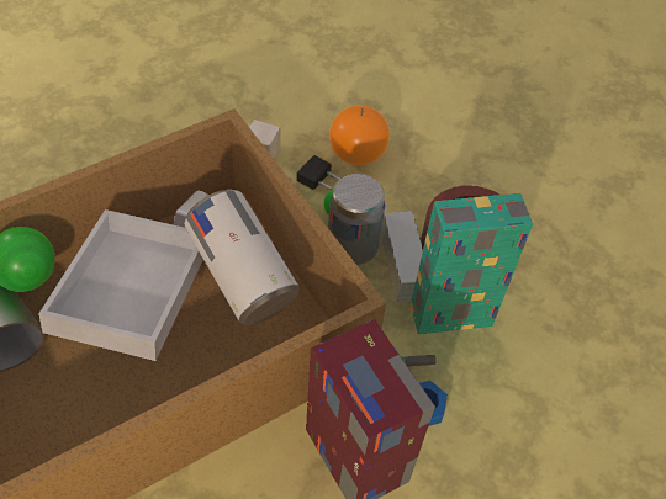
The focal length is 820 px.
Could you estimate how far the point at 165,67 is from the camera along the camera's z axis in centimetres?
112.5

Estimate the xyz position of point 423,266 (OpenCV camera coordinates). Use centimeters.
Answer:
(9.1, 1.7, 83.3)

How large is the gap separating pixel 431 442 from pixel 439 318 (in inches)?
5.12

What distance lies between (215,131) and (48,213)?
0.659ft

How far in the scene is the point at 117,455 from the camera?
69.0 centimetres

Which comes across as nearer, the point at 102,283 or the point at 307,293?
the point at 102,283

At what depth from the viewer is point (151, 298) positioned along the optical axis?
0.795 meters

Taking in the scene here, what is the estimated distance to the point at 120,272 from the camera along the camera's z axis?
2.675 ft

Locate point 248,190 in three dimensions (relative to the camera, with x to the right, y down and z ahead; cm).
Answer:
(-9.9, -6.9, 95.1)

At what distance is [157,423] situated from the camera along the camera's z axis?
68.8 centimetres

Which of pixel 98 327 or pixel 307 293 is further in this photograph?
pixel 307 293

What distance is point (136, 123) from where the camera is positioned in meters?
1.057

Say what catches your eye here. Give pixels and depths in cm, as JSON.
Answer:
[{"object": "tray", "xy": [123, 286], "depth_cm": 80.3}, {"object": "block", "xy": [402, 251], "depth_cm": 90.6}, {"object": "box", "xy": [365, 413], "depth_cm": 65.2}]

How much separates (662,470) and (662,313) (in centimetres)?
18.5

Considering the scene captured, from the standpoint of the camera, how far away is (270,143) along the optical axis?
0.999m

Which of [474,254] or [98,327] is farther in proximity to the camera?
[474,254]

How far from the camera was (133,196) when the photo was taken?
90.5cm

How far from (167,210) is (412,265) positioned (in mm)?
294
